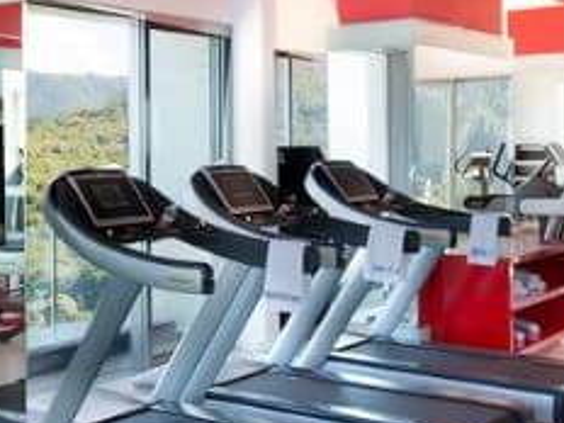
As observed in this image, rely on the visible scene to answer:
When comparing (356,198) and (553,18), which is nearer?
(356,198)

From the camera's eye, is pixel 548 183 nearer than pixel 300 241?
No

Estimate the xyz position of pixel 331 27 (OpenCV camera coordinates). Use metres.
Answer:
(0.33, -1.30, 8.41)

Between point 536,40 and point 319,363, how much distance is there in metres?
6.37

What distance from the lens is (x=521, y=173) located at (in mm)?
10408

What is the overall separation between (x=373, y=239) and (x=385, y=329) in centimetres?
148

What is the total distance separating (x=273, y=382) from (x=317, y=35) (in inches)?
129

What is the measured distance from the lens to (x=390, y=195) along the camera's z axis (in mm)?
6840

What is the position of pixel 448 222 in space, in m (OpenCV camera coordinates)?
(0.92, 0.07, 6.61)

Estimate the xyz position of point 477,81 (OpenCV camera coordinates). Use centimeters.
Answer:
(160, -106, 991)

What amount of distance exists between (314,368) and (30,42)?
2.39 meters

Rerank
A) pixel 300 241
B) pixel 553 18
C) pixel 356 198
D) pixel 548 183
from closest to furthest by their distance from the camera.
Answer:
pixel 300 241, pixel 356 198, pixel 548 183, pixel 553 18

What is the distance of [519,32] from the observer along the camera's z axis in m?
11.7

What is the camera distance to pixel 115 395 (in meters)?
6.49

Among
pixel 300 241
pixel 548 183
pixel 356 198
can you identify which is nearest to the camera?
pixel 300 241

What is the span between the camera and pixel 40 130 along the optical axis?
655 cm

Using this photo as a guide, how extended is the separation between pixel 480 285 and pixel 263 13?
7.30ft

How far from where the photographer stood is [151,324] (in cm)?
746

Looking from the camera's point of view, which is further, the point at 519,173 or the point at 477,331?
the point at 519,173

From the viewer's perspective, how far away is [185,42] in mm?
7431

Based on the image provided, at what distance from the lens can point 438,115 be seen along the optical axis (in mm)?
9373

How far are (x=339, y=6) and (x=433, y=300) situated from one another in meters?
2.32

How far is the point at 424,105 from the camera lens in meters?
8.94
